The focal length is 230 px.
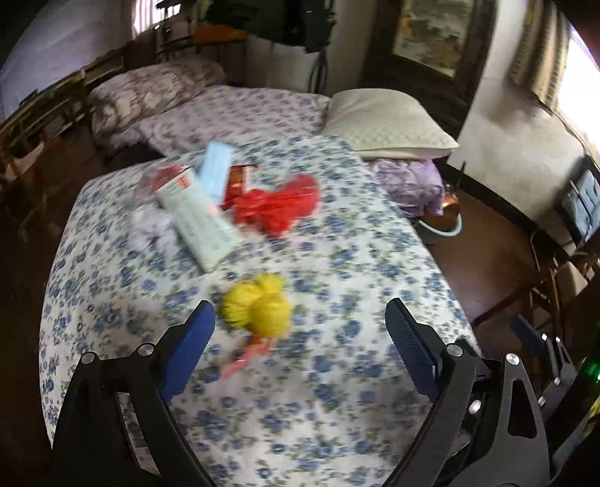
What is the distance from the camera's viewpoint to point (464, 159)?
1.168 m

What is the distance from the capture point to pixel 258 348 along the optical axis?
16.5 cm

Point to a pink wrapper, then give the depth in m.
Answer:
(255, 351), 0.164 m

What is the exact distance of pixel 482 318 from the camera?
0.681 meters

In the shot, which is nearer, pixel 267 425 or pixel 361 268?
pixel 267 425

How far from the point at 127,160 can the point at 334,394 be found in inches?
64.87

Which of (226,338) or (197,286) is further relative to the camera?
(197,286)

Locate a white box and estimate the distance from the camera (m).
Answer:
(199, 219), 0.198 m

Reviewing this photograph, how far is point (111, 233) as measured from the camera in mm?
214

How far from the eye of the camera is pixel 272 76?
4.097 feet

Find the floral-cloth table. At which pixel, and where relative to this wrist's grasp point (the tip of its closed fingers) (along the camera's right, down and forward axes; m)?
(337, 411), offset (0.028, 0.096, 0.008)

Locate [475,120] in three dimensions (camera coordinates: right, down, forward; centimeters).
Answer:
(106.1, -72.2, 95.6)

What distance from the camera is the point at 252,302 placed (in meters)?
0.159

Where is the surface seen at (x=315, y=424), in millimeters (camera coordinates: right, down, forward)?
(11, 138, 131)

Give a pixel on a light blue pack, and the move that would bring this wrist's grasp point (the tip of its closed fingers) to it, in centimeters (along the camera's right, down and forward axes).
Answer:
(215, 174), offset (-9.2, -10.5, 10.2)

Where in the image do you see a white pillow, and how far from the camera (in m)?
[386,124], 0.517 m

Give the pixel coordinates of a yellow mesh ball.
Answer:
(258, 307)

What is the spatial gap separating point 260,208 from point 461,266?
1044 mm

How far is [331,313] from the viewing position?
0.191 metres

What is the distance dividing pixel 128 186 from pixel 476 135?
64.79 inches

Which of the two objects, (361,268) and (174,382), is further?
(361,268)

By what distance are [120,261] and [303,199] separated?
8.40 inches

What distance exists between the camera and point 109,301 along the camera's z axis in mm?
165
